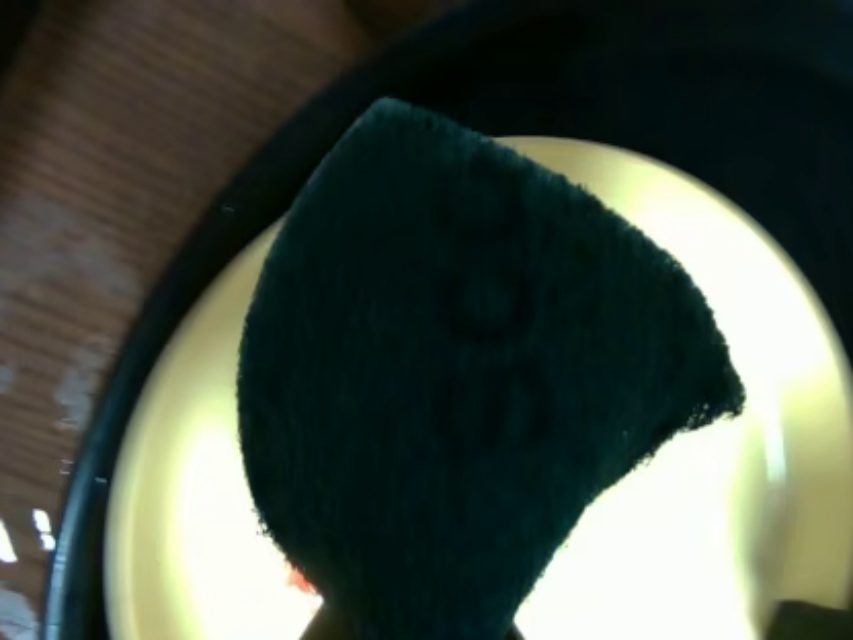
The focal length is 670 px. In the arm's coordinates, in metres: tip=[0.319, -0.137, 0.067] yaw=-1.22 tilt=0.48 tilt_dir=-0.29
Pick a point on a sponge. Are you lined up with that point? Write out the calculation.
Sponge: pixel (484, 351)
Going straight down, the gripper lands at: (404, 606)
Gap right in the image ≈ 0.003 m
Gap up in the image ≈ 0.037 m
Image right, in the arm's axes = (cos(yaw), sin(yaw)) = (cos(-1.22), sin(-1.22)) = (0.344, -0.939)
Image up, in the arm's axes = (-sin(yaw), cos(yaw)) = (0.939, 0.344)
Move = gap right * image right + gap up * image up = 0.003 * (0.344, -0.939) + 0.037 * (0.939, 0.344) = (0.036, 0.010) m
Target = tip + move = (0.319, -0.137) + (0.036, 0.010) = (0.355, -0.127) m
Length of the move = sqrt(0.036^2 + 0.010^2) = 0.037 m
Lined up (within 0.02 m)? 0.037 >= 0.02, so no
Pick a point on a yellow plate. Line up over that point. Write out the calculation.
Yellow plate: pixel (741, 511)
Going straight down, the gripper lands at: (404, 606)
Gap right in the image ≈ 0.130 m
Gap up in the image ≈ -0.017 m, ignoring height (the point only appears above the landing spot because of the viewpoint)
Image right, in the arm's axes = (cos(yaw), sin(yaw)) = (cos(-1.22), sin(-1.22)) = (0.344, -0.939)
Image up, in the arm's axes = (-sin(yaw), cos(yaw)) = (0.939, 0.344)
Move = gap right * image right + gap up * image up = 0.130 * (0.344, -0.939) + (-0.017) * (0.939, 0.344) = (0.029, -0.128) m
Target = tip + move = (0.319, -0.137) + (0.029, -0.128) = (0.348, -0.265) m
Length of the move = sqrt(0.029^2 + (-0.128)^2) = 0.131 m
Lined up to begin with (within 0.02 m)? 0.131 >= 0.02, so no
